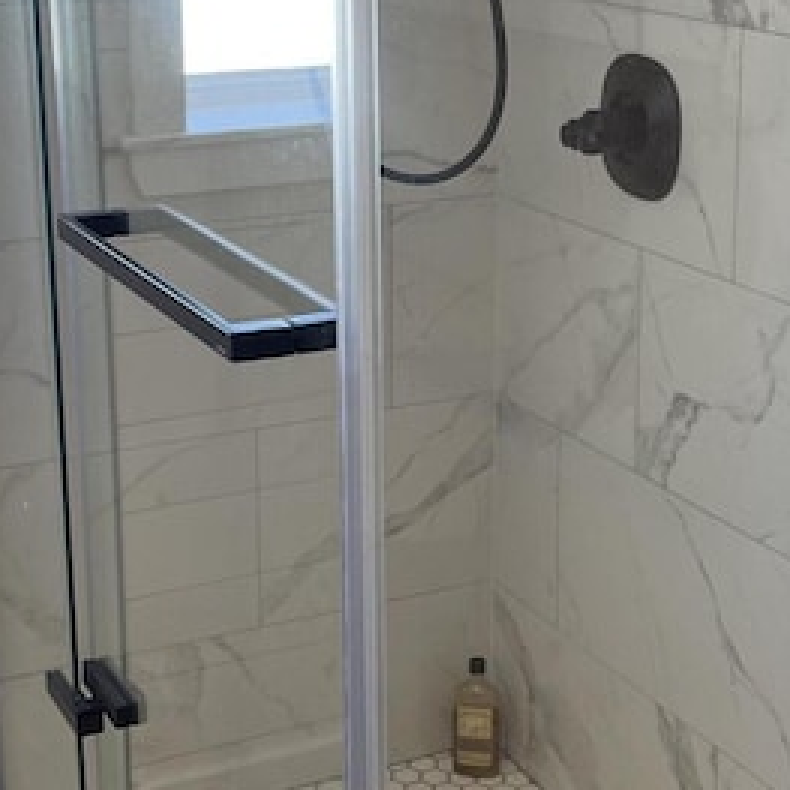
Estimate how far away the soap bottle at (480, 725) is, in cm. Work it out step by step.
Edges: (477, 656), (476, 780)
True size ≈ 11.9 cm
Size in the image = √((477 − 476)² + (780 − 656)²) = 124 px
Focal length ≈ 1970 px
Depth = focal length × true size ÷ size in the image = 1970 × 11.9 ÷ 124 = 189.1 cm
